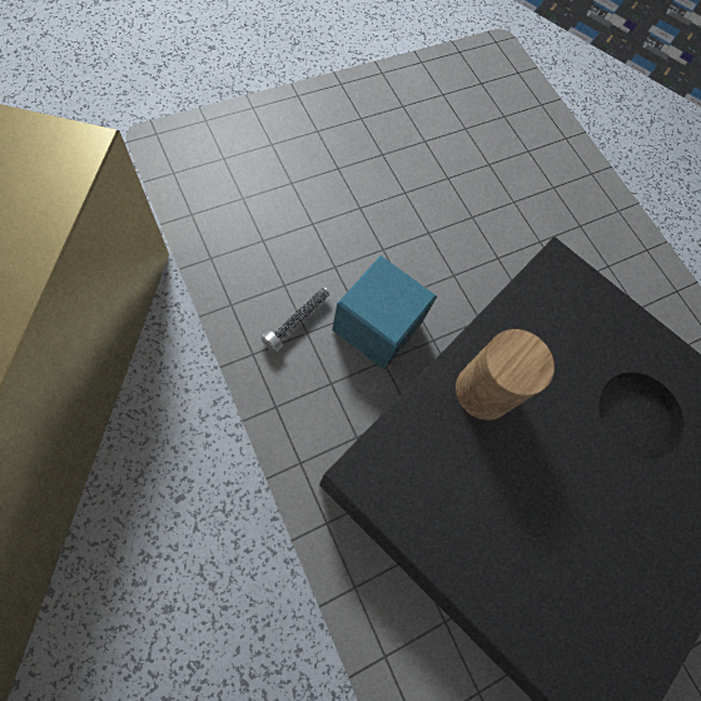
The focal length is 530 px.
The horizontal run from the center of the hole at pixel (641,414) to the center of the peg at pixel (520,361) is 7.4 centimetres.
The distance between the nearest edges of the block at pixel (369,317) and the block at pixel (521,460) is 1.7 centimetres.
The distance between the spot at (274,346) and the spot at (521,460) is 12.7 centimetres.
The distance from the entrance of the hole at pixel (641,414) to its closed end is 0.8 centimetres.
